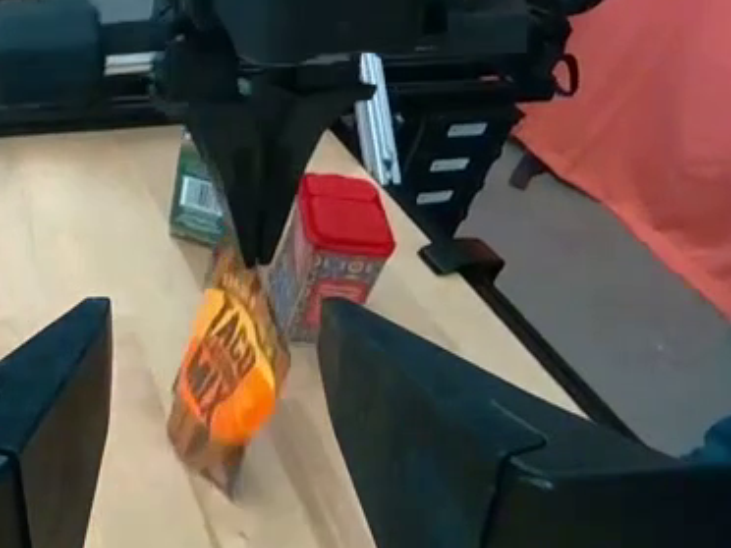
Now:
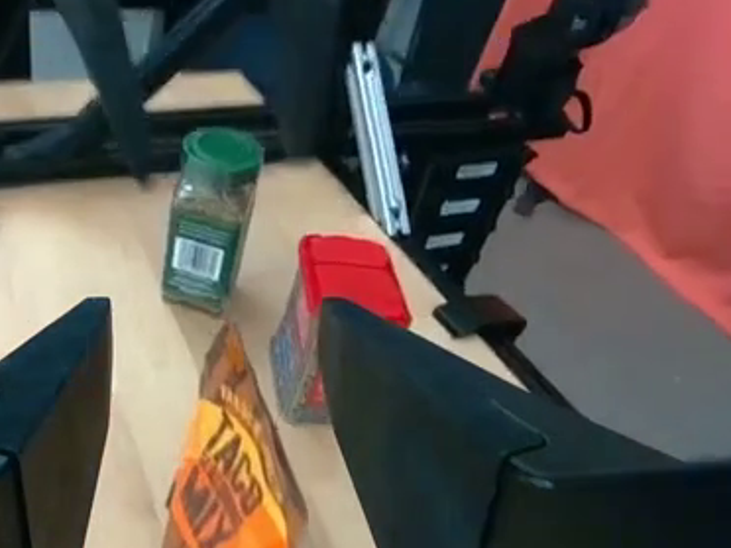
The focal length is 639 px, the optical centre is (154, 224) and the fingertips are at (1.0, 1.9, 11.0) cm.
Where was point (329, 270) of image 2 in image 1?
[323, 201]
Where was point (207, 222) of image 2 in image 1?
[212, 169]
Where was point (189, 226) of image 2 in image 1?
[195, 168]
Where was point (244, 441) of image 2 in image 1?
[241, 316]
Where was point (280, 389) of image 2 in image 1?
[276, 304]
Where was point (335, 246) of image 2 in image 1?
[329, 183]
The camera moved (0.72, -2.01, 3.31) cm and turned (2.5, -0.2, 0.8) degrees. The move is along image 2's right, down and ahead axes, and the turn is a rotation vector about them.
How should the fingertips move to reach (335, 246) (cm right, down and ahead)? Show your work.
Match in image 1: (329, 183)
Lens distortion: small
Corrected for the turn = (329, 183) rotated by (-2.5, 0.2, -0.8) degrees = (331, 208)
Shift in y = 208 - 246 = -38 px
Pixels from centre = 208 - 224 = -16 px
Depth = (focal length * move down - pixels from centre * move ahead) / shift = (639 * (-2.01) - (-16) * 3.31) / (-38) = (-1284.39 - (-52.96)) / (-38) = -1231.43 / (-38) = 32.4 cm
Right of the camera = (x - centre x) * depth / focal length = (335 - 154) * 32.4 / 639 = 9.2 cm
Down from the camera = (y - centre y) * depth / focal length = (246 - 224) * 32.4 / 639 = 1.1 cm
Offset = (right, down, depth) - fingertips = (9.2, 1.1, 32.4) - (1.0, 1.9, 11.0) = (8.2, -0.8, 21.4) cm
If I closed now, would that point be between the fingertips? no
